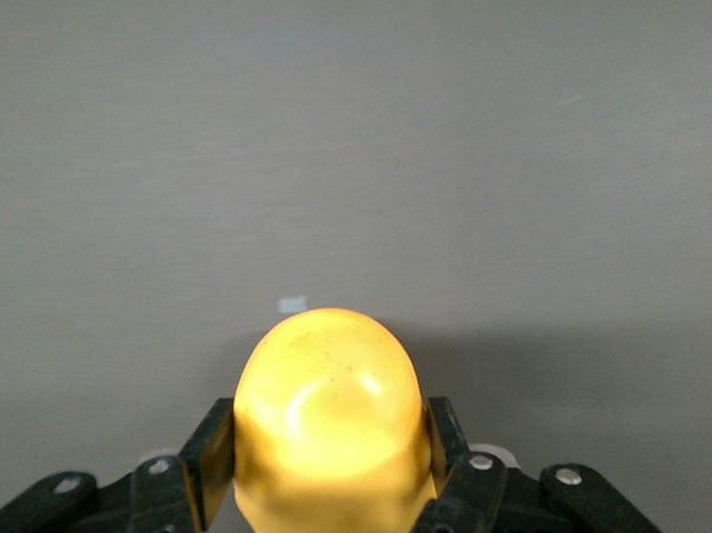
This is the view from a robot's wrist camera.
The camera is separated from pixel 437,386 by 8 in.
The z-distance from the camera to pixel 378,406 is 6 in.
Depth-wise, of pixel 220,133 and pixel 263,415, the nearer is pixel 263,415.
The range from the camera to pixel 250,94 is 8 in.
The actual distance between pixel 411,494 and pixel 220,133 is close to 6 in.
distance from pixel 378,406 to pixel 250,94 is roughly 5 in
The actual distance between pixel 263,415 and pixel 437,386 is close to 3 in.
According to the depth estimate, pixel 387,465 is 5 in from the camera.
